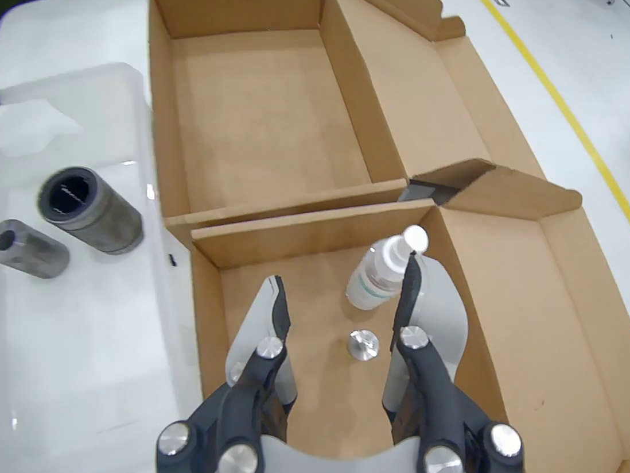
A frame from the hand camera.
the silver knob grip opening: 26 mm
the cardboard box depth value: 254 mm
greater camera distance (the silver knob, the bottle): The silver knob
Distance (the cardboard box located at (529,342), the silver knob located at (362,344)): 163 mm
